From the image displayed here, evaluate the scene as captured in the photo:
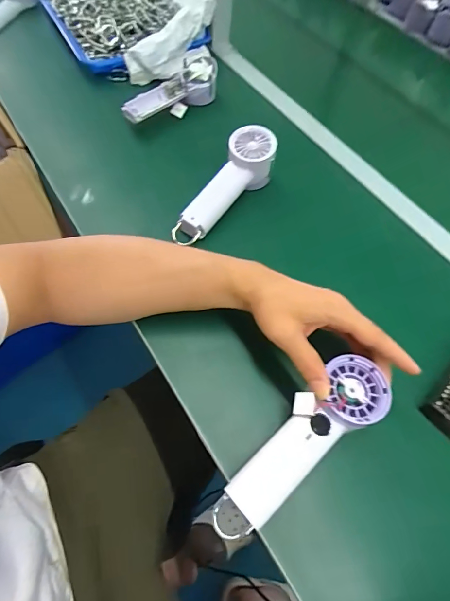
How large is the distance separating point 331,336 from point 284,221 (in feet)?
0.659

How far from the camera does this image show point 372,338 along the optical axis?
1.103ft

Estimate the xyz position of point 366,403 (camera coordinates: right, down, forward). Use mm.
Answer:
(131, 95, 341)

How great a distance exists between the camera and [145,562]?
0.485 metres

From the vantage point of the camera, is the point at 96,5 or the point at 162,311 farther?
the point at 96,5

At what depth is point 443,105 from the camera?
87.9 centimetres

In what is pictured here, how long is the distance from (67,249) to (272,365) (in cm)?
25.8

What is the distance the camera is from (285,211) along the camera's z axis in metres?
0.538

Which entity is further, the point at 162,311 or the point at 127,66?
the point at 127,66

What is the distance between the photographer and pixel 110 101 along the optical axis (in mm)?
683

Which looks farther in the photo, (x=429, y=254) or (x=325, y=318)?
(x=429, y=254)

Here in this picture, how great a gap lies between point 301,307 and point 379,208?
248 mm

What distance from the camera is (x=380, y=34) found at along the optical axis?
2.914ft

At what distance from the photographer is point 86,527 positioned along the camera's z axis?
50.0 cm

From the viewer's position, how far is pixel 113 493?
519 millimetres

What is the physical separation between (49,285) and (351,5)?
3.427 feet

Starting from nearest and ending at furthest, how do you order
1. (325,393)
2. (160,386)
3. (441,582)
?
(325,393) → (441,582) → (160,386)

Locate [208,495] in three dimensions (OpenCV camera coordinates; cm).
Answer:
(-4.4, 52.2, 98.6)

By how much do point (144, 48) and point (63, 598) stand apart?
30.30 inches

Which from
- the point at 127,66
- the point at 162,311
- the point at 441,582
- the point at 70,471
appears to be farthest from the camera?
the point at 127,66

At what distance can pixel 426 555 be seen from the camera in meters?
0.456

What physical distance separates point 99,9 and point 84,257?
0.574 meters

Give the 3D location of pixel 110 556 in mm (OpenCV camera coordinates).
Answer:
(-153, 339, 486)
